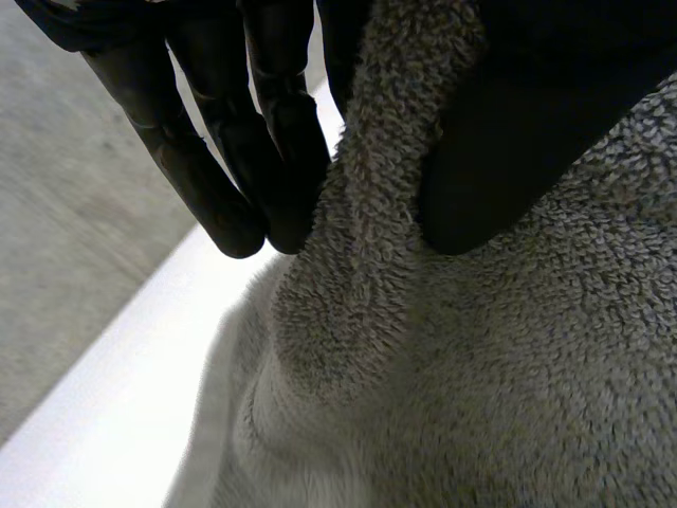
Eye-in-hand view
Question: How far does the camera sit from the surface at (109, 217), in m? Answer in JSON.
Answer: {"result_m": 0.526}

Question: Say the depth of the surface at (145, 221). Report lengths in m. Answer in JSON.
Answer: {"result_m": 0.556}

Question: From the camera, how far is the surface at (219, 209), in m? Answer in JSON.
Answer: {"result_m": 0.119}

